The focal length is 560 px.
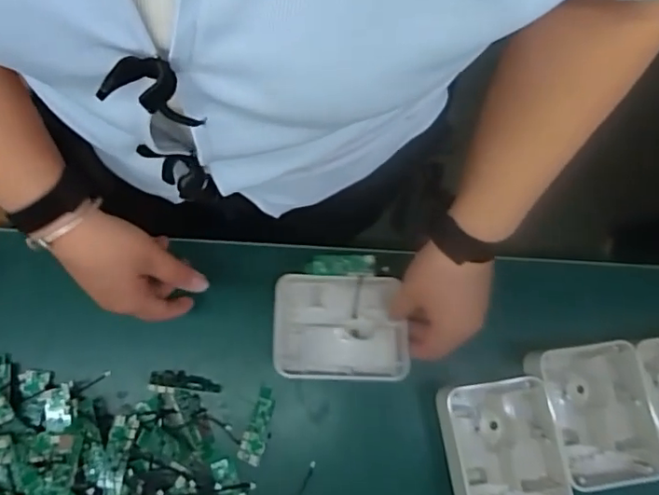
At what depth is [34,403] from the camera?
520mm

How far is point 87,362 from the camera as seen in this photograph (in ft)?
1.784

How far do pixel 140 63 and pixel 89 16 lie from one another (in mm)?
26

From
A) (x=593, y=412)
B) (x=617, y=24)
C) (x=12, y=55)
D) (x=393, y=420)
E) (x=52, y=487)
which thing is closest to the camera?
(x=12, y=55)

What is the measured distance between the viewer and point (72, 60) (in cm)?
22.4

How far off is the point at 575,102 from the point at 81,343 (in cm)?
48.4

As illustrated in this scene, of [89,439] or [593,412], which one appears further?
[593,412]

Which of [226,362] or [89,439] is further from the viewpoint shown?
[226,362]

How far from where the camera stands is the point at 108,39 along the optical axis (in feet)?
0.687

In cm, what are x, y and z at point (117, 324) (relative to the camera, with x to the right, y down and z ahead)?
(-21.9, 7.9, 55.6)

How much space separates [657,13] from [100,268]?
41.4cm

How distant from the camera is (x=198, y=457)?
53.1cm

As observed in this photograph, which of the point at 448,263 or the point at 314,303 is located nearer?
the point at 448,263

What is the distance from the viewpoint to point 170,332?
1.856 feet

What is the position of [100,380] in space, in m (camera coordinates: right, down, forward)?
(-0.232, 0.134, 0.547)

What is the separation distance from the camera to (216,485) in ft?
1.734

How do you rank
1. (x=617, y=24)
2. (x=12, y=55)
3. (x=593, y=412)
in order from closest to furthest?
(x=12, y=55), (x=617, y=24), (x=593, y=412)

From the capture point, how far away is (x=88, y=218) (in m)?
0.410

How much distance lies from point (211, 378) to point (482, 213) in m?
0.311

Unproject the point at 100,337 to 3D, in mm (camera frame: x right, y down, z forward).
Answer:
(-234, 92, 550)

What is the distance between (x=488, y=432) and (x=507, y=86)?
1.144 feet

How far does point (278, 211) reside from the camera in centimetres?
45.9

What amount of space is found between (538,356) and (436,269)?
0.541 feet
